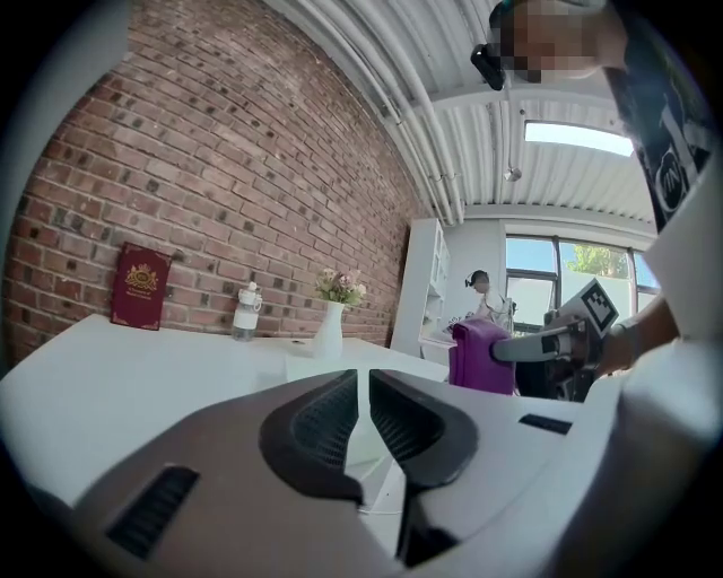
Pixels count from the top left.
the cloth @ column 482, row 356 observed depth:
177 mm
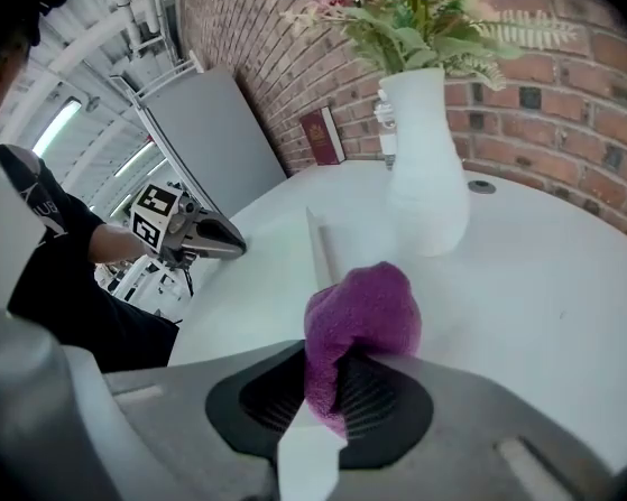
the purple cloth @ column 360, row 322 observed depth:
83 mm
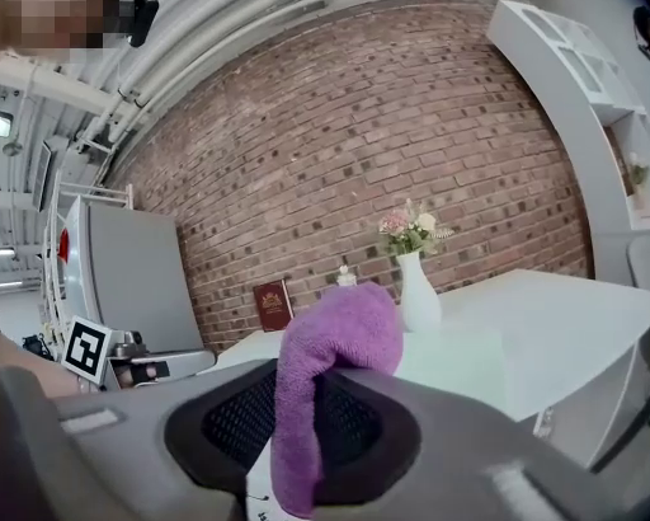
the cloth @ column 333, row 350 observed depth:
89 mm
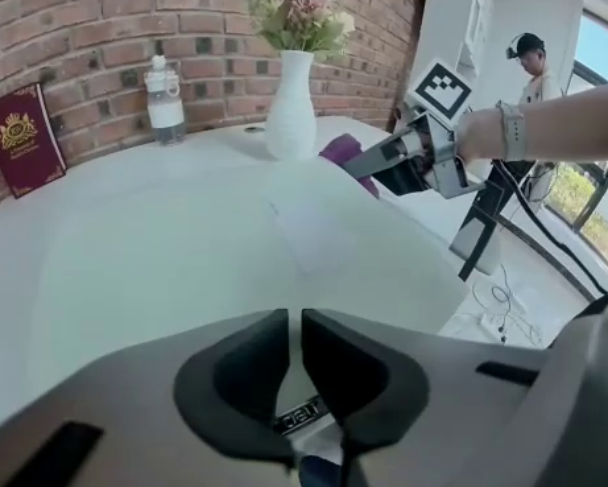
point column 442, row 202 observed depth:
354 mm
